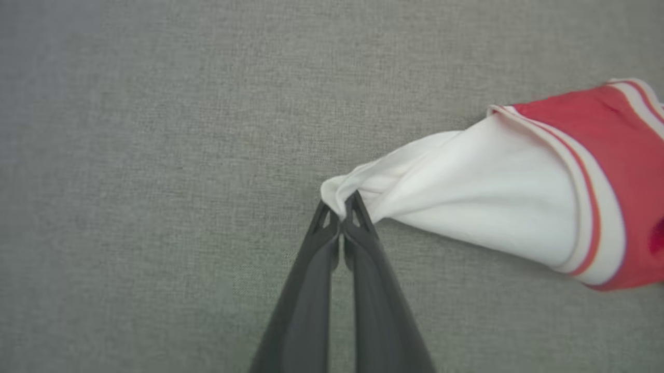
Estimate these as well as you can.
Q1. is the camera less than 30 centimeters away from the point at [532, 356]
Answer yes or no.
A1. Yes

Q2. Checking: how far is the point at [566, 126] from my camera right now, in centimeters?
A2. 12.9

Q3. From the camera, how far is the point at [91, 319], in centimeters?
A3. 12.6

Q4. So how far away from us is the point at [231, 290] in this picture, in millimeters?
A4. 128

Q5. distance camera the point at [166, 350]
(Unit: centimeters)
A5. 12.4

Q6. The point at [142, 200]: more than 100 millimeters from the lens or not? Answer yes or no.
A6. Yes

